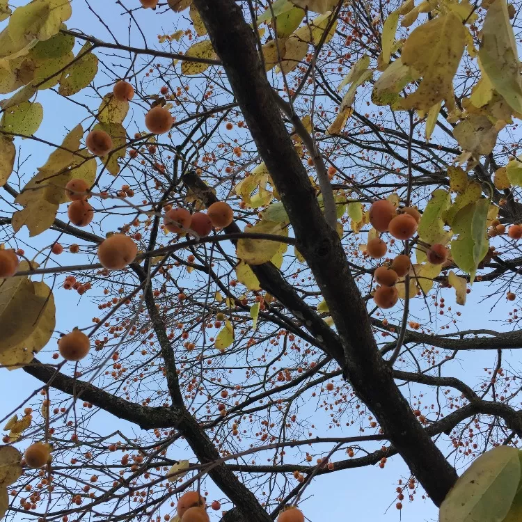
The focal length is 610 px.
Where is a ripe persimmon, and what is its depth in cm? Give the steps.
Pixel: (117, 252)
Edge pixels: (99, 259), (135, 243)
Apparent span = sqrt((135 - 99)^2 + (259 - 243)^2) = 39 px
Actual span: about 2.9 cm
Distance from the camera = focal length * actual span / apparent span = 610 * 2.9 / 39 = 45.4 cm
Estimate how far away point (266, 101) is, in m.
0.456
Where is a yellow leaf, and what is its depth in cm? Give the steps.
Pixel: (434, 59)
Edge pixels: (421, 108), (447, 12)
Apparent span = sqrt((447 - 421)^2 + (108 - 12)^2) = 99 px
Actual span: about 6.5 cm
Distance from the camera = focal length * actual span / apparent span = 610 * 6.5 / 99 = 40.1 cm
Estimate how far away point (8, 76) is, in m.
0.495
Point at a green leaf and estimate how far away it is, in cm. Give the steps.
Pixel: (470, 236)
Edge pixels: (470, 282), (476, 201)
Apparent span = sqrt((476 - 470)^2 + (282 - 201)^2) = 81 px
Actual span: about 7.1 cm
Distance from the camera = focal length * actual span / apparent span = 610 * 7.1 / 81 = 53.5 cm
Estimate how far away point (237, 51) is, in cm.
43.4
